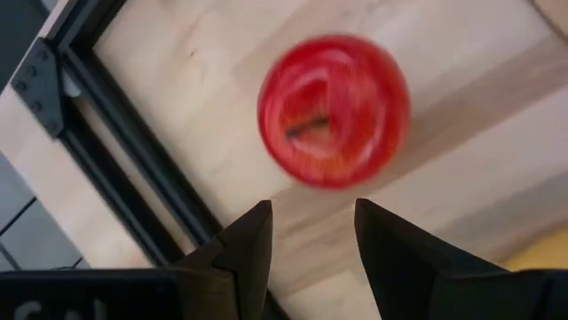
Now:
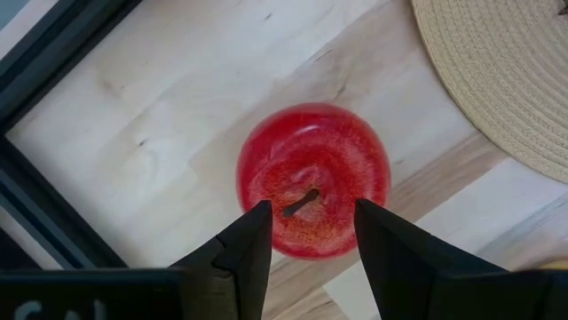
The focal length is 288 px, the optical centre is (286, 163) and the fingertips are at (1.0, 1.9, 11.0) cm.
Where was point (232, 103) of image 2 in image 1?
[272, 13]
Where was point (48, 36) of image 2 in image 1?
out of view
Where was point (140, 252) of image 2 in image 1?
[192, 160]
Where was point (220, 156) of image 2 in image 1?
[259, 64]
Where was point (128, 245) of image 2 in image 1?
[182, 152]
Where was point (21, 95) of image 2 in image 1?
[101, 9]
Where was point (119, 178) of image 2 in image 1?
[175, 86]
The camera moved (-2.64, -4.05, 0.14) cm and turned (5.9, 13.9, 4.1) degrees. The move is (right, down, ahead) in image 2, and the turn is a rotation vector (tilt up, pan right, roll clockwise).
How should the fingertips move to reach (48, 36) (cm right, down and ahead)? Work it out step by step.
Same point in image 1: out of view, so can't triangulate
Depth ≈ 17.8 cm
Right of the camera ≈ -14.9 cm
Down from the camera ≈ -7.9 cm
Offset = (right, down, depth) − fingertips = (-14.9, -7.9, 17.8) − (1.0, 1.9, 11.0) = (-15.9, -9.8, 6.8) cm
Between the fingers? no
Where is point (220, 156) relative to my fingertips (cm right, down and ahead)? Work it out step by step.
Same point in image 1: (259, 64)
Lens distortion: small
Without the rotation = (259, 64) rotated by (-5.9, -13.9, -4.1) degrees = (181, 96)
Shift in y = 96 − 156 = -60 px
Pixels from centre = 96 − 163 = -67 px
Depth = (focal length × move down − pixels from centre × move ahead) ÷ shift = (288 × (-4.05) − (-67) × 0.14) ÷ (-60) = (-1166.4 − (-9.38)) ÷ (-60) = -1157.02 ÷ (-60) = 19.3 cm
Right of the camera = (x − centre x) × depth ÷ focal length = (220 − 286) × 19.3 ÷ 288 = -4.4 cm
Down from the camera = (y − centre y) × depth ÷ focal length = (156 − 163) × 19.3 ÷ 288 = -0.5 cm
Offset = (right, down, depth) − fingertips = (-4.4, -0.5, 19.3) − (1.0, 1.9, 11.0) = (-5.4, -2.4, 8.3) cm
Between the fingers? no
